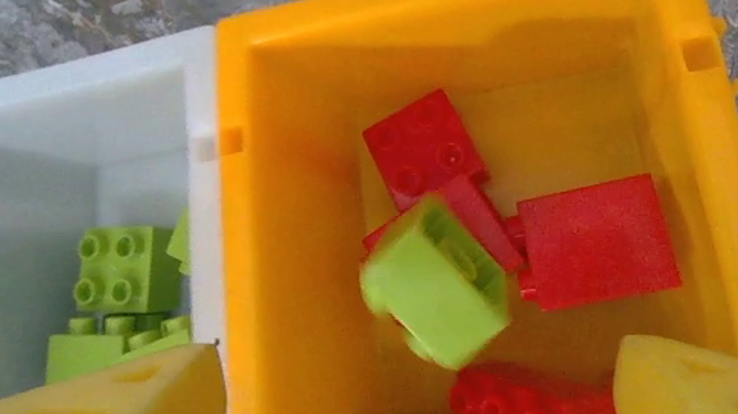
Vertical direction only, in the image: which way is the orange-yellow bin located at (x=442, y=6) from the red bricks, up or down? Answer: up
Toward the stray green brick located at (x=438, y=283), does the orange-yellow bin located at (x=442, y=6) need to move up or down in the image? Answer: down
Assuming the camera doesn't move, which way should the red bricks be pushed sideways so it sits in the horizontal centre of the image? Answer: left
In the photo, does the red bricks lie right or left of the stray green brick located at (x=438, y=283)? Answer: right
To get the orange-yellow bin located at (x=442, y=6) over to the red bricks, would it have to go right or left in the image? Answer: right
